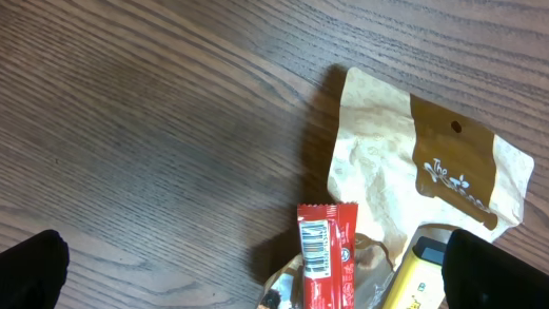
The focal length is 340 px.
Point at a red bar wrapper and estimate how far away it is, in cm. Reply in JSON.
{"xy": [327, 221], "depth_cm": 18.9}
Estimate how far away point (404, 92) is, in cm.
19.7
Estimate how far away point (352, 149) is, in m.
0.19
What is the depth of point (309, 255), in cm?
19.0
